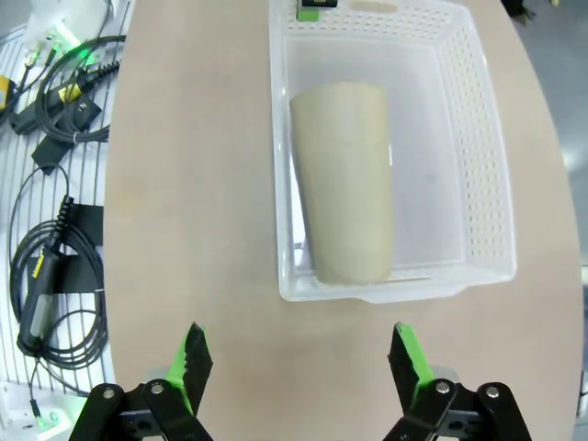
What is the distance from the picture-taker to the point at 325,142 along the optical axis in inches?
9.43

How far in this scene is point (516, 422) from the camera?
6.7 cm

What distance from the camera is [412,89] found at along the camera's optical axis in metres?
0.352

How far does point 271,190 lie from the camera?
12.91 inches

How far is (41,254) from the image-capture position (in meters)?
0.396

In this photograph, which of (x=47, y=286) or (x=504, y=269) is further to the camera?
(x=47, y=286)

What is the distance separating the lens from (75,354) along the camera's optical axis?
0.419m

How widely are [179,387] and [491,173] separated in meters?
0.310

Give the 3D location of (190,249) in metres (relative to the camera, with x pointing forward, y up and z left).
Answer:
(0.315, -0.015, 0.103)

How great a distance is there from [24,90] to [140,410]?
648mm

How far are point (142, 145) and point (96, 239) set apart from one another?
0.200m

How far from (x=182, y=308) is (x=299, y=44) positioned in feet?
1.039

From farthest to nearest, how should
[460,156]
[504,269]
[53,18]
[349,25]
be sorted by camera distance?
[53,18] → [460,156] → [349,25] → [504,269]

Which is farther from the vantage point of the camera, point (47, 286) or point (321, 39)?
point (47, 286)

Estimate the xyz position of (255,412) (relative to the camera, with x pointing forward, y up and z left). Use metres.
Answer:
(0.297, -0.176, 0.040)

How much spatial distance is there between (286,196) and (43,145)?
0.458 m

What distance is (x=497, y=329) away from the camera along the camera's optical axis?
0.321 meters

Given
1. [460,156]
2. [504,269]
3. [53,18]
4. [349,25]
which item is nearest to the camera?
[504,269]

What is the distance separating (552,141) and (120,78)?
0.573m

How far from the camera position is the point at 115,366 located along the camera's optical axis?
11.57 inches

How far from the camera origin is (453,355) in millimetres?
315

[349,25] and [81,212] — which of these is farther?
[81,212]

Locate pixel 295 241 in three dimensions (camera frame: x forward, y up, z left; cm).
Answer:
(32.3, -0.7, 0.1)
